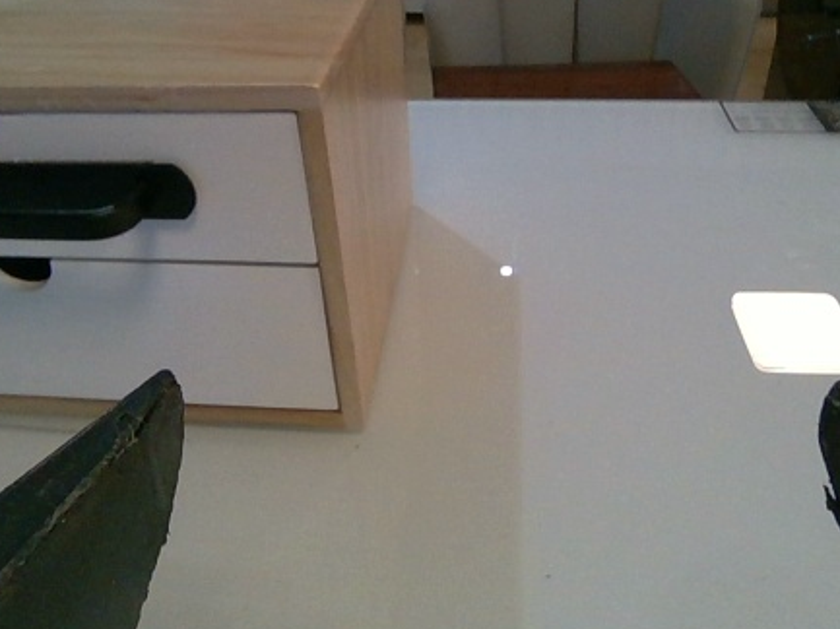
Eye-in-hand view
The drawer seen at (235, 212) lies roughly 0.29 metres from the fingertips.
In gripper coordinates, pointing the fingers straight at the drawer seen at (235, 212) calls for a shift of 0.10 metres to the left and 0.11 metres down.
